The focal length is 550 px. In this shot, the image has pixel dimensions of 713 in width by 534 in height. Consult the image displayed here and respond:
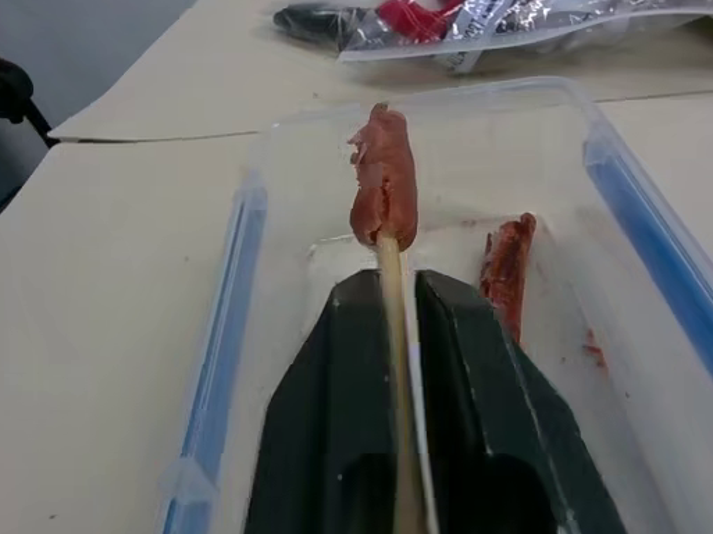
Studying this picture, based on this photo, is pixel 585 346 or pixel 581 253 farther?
pixel 581 253

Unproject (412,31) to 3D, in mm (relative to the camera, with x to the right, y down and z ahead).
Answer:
(35, -153, 348)

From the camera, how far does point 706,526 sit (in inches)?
5.76

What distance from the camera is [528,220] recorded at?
0.23 meters

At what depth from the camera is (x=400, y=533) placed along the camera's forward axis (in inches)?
2.68

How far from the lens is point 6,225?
1.106 feet

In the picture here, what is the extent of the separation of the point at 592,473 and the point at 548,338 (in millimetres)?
142

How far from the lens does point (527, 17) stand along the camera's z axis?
31.5cm

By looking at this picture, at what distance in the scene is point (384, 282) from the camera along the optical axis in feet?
0.32

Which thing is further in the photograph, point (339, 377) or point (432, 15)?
point (432, 15)

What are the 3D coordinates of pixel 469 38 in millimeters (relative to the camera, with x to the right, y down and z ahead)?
(67, -136, 320)

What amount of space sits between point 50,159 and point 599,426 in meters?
0.40

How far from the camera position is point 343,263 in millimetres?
239

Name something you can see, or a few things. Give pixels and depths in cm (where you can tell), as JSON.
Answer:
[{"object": "sausage", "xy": [382, 182], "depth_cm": 12.4}, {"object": "skewer", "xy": [399, 378]}]

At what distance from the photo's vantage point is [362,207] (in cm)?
12.2

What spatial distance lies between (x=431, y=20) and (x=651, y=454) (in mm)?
278

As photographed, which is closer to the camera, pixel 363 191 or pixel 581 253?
pixel 363 191

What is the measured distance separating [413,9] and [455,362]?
33.4cm
